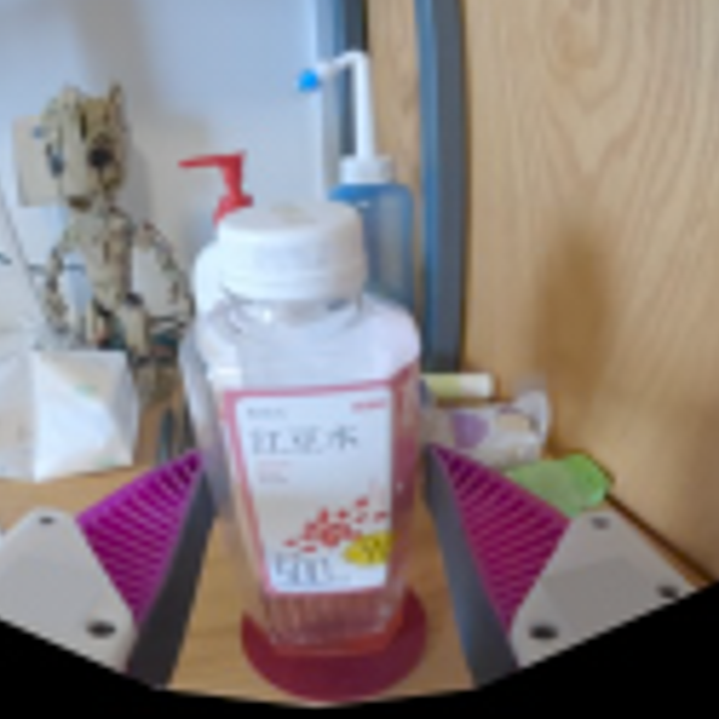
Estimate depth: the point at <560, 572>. 9.1 cm
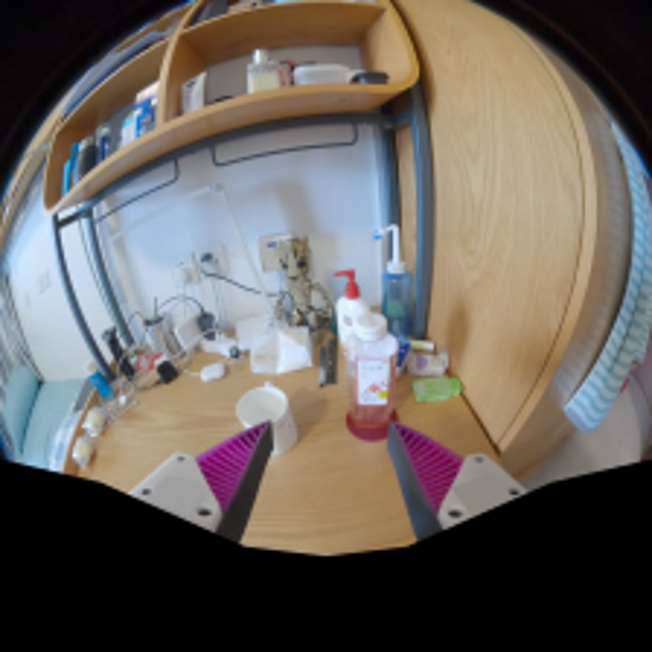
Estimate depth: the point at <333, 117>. 35.9 cm
